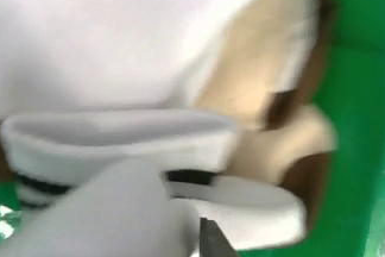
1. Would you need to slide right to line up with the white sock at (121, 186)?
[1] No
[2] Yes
[1] No
